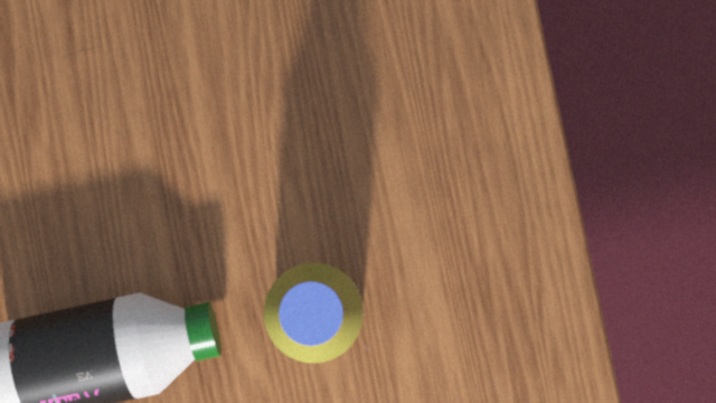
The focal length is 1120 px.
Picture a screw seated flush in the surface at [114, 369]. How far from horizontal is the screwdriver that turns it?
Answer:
69°
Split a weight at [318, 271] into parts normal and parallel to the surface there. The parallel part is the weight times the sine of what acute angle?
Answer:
60°
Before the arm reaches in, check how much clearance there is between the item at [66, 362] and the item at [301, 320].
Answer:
3.1 centimeters
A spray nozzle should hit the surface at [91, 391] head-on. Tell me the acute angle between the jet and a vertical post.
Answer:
41°
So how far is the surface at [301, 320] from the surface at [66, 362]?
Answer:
13.4 centimeters
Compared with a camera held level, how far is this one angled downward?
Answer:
85°
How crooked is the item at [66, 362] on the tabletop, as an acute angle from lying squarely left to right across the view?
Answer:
12°
